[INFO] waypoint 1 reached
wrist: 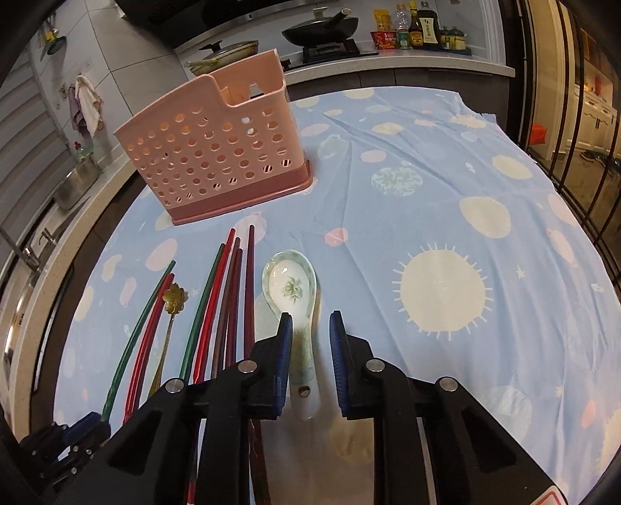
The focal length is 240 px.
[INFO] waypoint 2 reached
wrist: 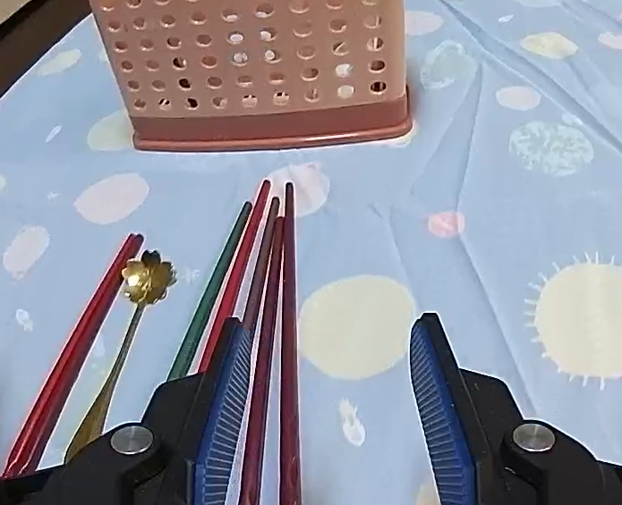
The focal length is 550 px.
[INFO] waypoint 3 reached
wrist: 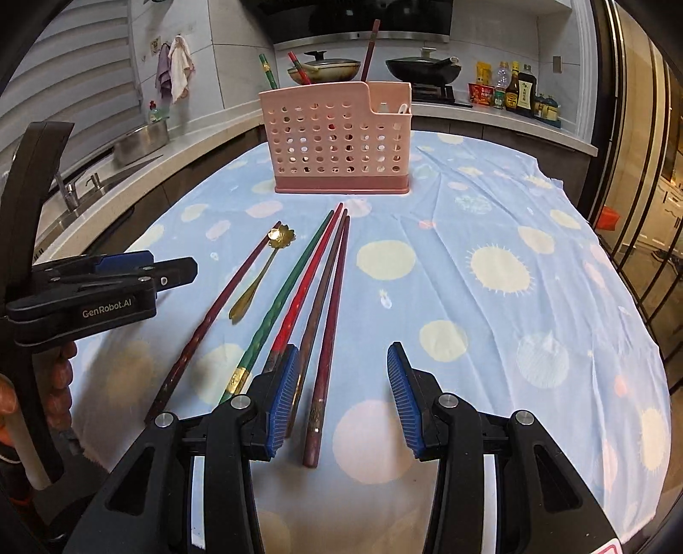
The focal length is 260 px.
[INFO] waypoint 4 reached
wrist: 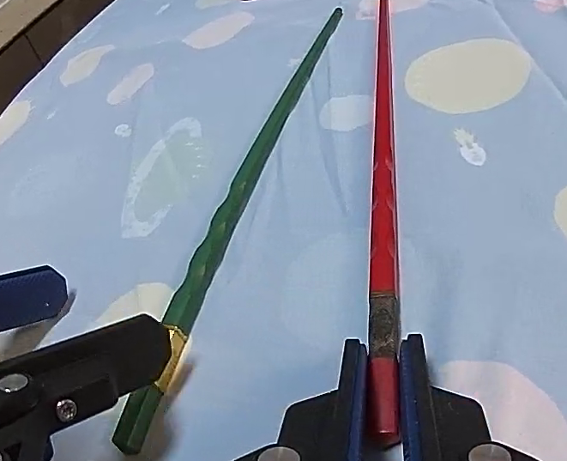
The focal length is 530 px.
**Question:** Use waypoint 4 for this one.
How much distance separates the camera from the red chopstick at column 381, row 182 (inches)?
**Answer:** It's about 6.5 inches away.

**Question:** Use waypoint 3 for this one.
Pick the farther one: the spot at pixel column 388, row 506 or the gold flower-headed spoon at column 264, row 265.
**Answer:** The gold flower-headed spoon at column 264, row 265 is deeper.

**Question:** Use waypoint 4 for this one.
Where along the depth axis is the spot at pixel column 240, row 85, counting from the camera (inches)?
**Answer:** Around 10.0 inches.

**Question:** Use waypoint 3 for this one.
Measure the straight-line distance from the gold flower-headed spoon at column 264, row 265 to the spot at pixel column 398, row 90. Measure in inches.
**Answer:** About 11.0 inches.

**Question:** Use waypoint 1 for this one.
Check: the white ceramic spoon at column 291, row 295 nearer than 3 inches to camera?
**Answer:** no

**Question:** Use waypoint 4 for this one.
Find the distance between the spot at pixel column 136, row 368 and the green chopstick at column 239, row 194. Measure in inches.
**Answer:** About 3.1 inches apart.

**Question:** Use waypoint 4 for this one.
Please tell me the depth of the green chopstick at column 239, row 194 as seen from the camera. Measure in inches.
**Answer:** Its depth is about 7.5 inches.

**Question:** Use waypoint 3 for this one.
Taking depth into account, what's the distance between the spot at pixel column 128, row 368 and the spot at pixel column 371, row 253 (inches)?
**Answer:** Around 9.5 inches.

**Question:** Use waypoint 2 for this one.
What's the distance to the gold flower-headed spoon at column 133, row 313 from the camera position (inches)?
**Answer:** 10.3 inches, roughly.

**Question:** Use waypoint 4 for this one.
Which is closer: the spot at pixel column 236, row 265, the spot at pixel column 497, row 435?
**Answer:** The spot at pixel column 497, row 435 is closer to the camera.

